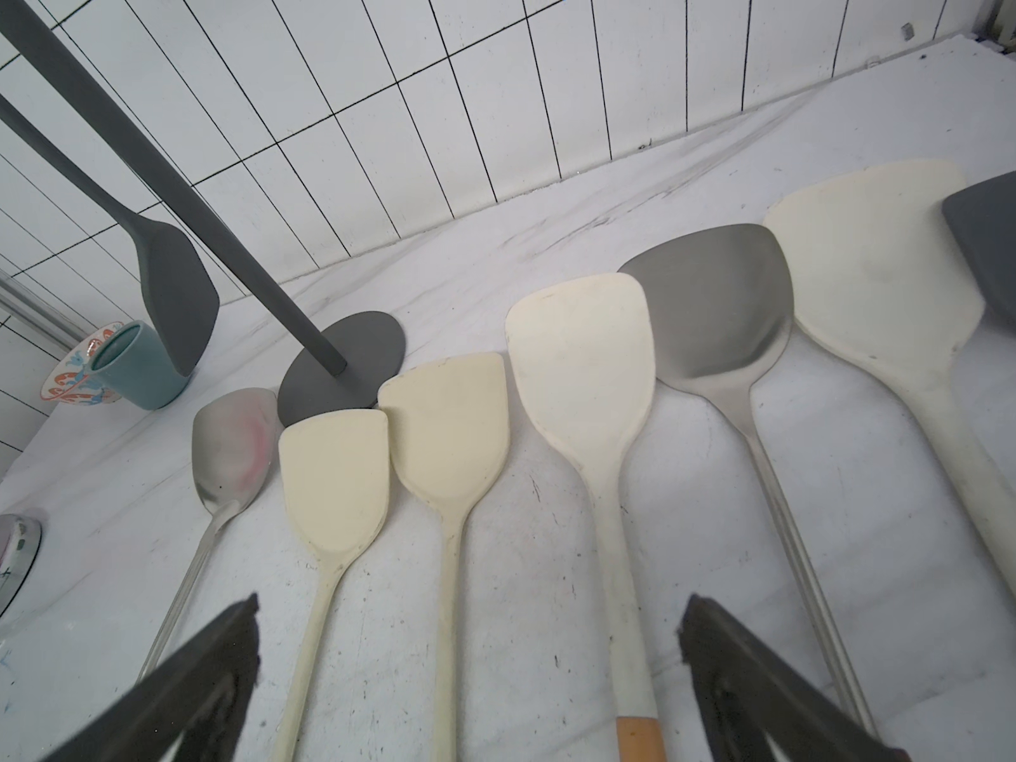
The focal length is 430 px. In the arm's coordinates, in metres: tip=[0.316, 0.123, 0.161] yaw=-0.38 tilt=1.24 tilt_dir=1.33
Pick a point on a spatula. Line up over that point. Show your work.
Spatula: pixel (578, 329)
Where the gripper would land: (592, 717)
Error right in the picture ≈ 0.034 m (measured in the arm's xy plane; from this camera angle, the point appears left of the landing spot)
Error up in the picture ≈ 0.186 m
Picture right, in the arm's axes = (cos(yaw), sin(yaw)) = (cos(-0.38), sin(-0.38)) = (0.929, -0.371)
Picture up, in the arm's axes = (-sin(yaw), cos(yaw)) = (0.371, 0.929)
Move = error right * picture right + error up * picture up = 0.034 * (0.929, -0.371) + 0.186 * (0.371, 0.929) = (0.101, 0.160) m
Target = tip + move = (0.316, 0.123) + (0.101, 0.160) = (0.417, 0.283) m
Distance to move = sqrt(0.101^2 + 0.160^2) = 0.189 m
Lined up before the move (within 0.02 m)? 0.189 >= 0.02, so no
